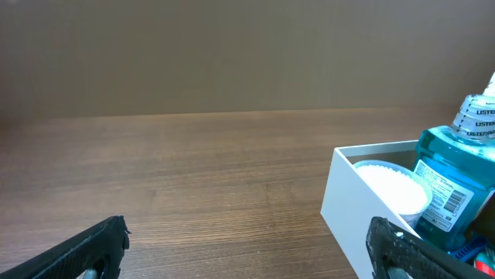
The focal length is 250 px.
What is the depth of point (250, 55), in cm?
55.1
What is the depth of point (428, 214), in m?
0.267
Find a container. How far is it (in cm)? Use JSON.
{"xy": [349, 202], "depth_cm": 26.1}
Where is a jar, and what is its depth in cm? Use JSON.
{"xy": [390, 186], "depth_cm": 26.1}
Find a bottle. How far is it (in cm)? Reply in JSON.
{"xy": [456, 186], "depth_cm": 23.9}
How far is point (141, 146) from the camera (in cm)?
47.4
